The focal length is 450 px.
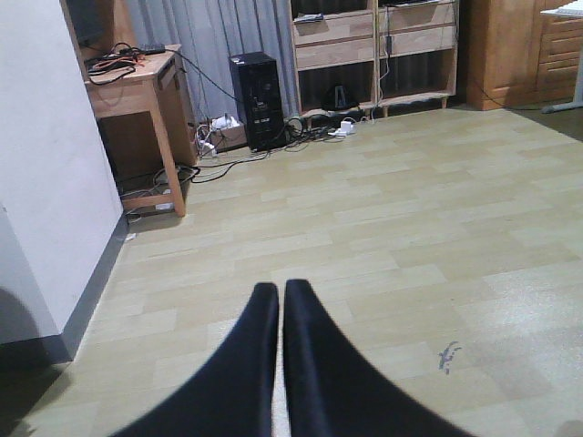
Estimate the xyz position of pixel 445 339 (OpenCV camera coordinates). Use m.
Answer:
(0.481, 0.409, 1.328)

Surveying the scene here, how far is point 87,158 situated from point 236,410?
1939mm

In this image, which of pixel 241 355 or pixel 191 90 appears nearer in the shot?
pixel 241 355

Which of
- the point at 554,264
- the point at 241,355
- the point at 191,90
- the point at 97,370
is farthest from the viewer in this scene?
the point at 191,90

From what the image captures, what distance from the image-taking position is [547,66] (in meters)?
3.179

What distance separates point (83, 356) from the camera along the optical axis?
1438mm

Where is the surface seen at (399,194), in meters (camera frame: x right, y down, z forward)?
(0.579, -0.025, 2.216)

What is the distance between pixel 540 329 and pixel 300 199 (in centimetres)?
123.8

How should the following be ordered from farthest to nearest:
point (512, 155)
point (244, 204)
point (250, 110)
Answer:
point (250, 110)
point (512, 155)
point (244, 204)

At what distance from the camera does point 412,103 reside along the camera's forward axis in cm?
355.2

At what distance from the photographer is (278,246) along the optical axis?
191.2 centimetres

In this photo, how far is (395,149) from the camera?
2784 millimetres

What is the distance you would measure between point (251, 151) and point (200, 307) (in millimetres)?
1650

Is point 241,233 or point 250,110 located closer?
point 241,233

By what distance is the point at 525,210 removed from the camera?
75.99 inches

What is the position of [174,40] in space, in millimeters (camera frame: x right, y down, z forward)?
(-799, -1191, 3391)

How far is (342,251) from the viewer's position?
1814 mm

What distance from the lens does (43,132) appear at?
147.7cm

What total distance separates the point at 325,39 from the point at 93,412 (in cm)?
262.3

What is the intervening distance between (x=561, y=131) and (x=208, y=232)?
7.118 feet

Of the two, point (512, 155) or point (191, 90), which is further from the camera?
point (191, 90)

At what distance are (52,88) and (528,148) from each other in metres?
2.375

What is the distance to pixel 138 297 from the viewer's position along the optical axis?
169.8cm
